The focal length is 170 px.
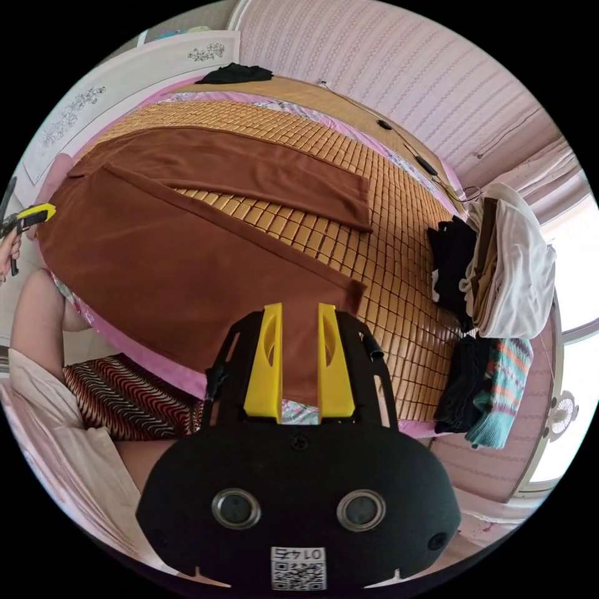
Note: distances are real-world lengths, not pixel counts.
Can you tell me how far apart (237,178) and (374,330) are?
40.9 centimetres

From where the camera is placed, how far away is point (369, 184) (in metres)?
0.404

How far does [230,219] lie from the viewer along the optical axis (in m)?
0.260

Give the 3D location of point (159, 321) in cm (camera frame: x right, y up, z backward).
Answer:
(-20.5, -2.2, -20.4)

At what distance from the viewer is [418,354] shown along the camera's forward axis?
1.052 feet

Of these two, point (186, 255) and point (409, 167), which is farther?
point (409, 167)

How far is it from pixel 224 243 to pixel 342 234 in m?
0.223

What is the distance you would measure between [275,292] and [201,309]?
0.111m

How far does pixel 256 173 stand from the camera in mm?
308

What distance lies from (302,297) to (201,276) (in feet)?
0.523

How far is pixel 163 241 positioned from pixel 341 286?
313 mm

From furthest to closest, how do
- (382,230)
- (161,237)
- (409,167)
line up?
(409,167), (382,230), (161,237)

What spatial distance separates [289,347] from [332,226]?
0.246 metres

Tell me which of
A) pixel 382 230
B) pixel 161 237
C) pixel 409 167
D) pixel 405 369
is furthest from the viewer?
pixel 409 167

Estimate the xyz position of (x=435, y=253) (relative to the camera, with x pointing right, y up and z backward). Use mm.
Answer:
(388, 150, -403)

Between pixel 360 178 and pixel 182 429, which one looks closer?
pixel 182 429

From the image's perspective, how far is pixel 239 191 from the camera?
0.935 ft

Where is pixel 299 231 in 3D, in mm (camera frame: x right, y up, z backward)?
(-3, 136, -302)

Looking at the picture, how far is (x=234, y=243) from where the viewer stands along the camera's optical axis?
25.9cm

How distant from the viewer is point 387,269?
34.0cm

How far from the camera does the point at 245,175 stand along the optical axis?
0.983 feet

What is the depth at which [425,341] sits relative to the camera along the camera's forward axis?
0.334 meters

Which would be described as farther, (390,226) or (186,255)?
(390,226)
